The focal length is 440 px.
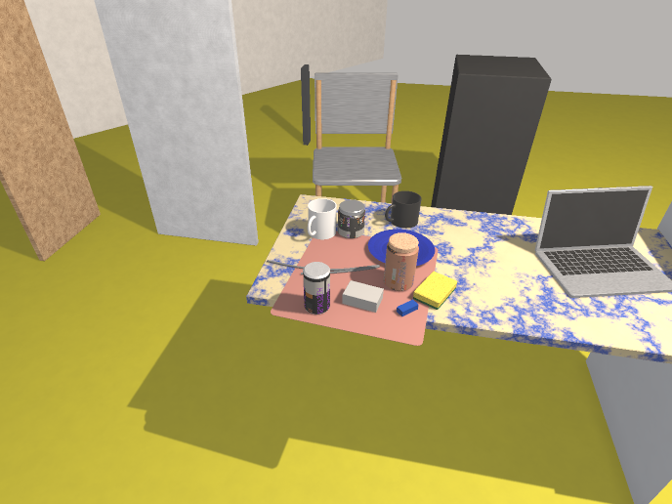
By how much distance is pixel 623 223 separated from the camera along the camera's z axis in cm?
131.5

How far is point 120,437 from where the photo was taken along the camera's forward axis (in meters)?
1.51

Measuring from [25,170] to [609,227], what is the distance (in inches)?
99.26

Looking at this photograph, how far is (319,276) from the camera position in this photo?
103.3 centimetres

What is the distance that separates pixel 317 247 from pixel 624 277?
85.7cm

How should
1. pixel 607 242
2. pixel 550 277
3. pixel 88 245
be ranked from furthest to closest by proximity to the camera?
pixel 88 245
pixel 607 242
pixel 550 277

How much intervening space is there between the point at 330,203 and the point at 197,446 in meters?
0.95

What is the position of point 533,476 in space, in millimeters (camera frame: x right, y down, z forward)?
(646, 734, 1434)

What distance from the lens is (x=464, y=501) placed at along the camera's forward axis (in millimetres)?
1362

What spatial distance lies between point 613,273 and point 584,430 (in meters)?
0.68

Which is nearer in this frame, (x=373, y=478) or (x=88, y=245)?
(x=373, y=478)

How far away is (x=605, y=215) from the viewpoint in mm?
1297

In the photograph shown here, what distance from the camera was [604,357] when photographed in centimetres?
169.1

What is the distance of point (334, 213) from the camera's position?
135.0 centimetres

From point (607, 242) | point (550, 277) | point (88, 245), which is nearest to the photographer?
point (550, 277)

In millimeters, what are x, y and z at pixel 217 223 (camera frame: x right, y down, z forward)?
(-665, -160, 2447)

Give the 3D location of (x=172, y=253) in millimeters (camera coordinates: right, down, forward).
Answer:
(-910, 8, 2420)

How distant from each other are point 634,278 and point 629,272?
30 mm

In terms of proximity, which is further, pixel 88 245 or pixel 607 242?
pixel 88 245

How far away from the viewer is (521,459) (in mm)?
1480

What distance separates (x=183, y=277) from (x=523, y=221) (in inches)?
63.74

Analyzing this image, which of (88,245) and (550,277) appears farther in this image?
(88,245)

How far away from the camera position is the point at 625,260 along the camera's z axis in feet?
4.24
